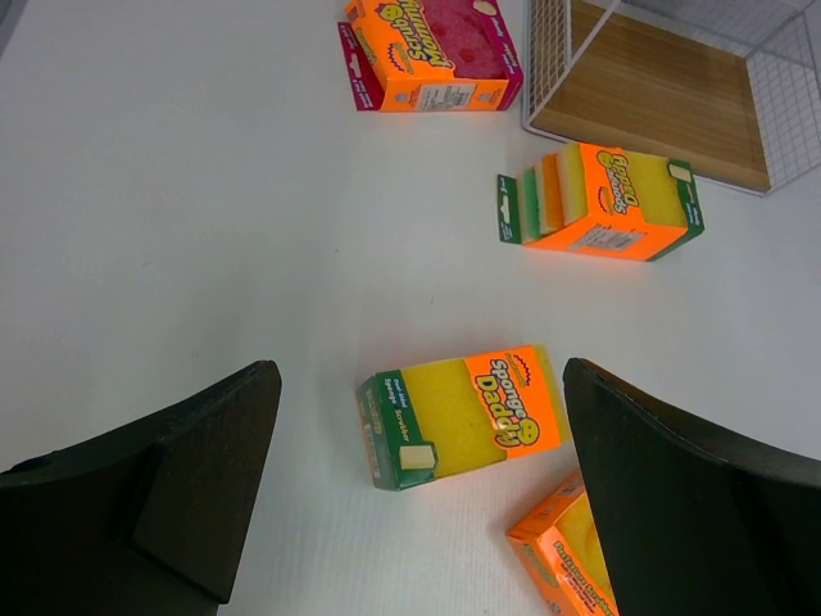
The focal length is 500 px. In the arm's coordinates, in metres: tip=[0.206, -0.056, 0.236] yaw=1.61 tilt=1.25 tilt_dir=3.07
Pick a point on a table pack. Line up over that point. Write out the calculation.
Table pack: pixel (461, 416)
Where the gripper would land: (331, 445)
Gap right in the image: about 0.072 m
Gap up in the image: about 0.013 m
Image right, in the arm's axes = (cos(yaw), sin(yaw)) = (cos(1.61), sin(1.61)) = (-0.039, 0.999)
Image up, in the arm's axes = (-sin(yaw), cos(yaw)) = (-0.999, -0.039)
Move = gap right * image right + gap up * image up = 0.072 * (-0.039, 0.999) + 0.013 * (-0.999, -0.039) = (-0.016, 0.071) m
New position = tip + move = (0.206, -0.056) + (-0.016, 0.071) = (0.190, 0.015) m
Length of the move = sqrt((-0.016)^2 + 0.071^2) = 0.073 m
Already lined up (within 0.02 m)? 0.073 >= 0.02, so no
